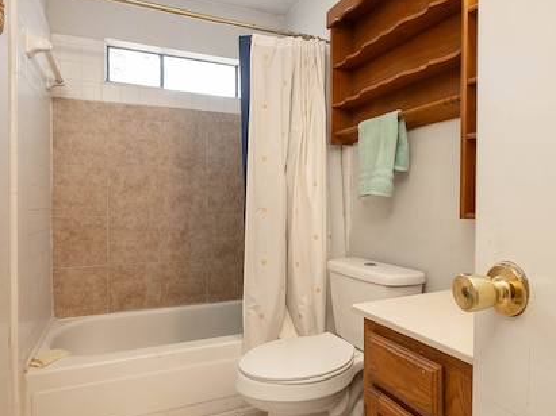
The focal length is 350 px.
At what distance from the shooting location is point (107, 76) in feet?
7.32

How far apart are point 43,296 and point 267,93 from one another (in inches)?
63.4

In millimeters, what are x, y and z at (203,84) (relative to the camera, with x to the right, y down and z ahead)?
(-540, -896, 2524)

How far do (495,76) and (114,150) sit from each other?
2197mm

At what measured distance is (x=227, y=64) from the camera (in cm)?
255

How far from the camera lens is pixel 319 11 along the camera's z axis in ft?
6.93

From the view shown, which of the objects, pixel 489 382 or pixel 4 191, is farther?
pixel 4 191

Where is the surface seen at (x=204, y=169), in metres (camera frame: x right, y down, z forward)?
(-0.51, -0.27, 2.42)

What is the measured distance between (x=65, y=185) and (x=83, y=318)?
0.81 meters

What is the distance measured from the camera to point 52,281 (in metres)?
2.04

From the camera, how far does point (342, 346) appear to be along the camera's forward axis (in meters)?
1.40

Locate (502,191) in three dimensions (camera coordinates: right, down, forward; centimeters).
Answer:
(27, -2, 41)

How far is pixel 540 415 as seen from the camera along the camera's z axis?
366 mm

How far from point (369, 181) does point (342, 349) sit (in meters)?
0.70

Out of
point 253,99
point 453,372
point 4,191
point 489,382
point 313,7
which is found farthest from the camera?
point 313,7

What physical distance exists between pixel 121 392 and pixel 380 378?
3.89 feet

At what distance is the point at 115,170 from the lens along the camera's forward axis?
2.19 meters

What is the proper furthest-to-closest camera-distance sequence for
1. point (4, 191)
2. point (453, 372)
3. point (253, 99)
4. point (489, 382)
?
point (253, 99)
point (4, 191)
point (453, 372)
point (489, 382)

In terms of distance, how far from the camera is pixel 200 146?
241 cm

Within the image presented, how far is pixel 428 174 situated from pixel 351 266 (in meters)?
0.50

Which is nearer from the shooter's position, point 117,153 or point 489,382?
point 489,382

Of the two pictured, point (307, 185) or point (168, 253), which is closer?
point (307, 185)

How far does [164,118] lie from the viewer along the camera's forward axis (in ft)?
7.58
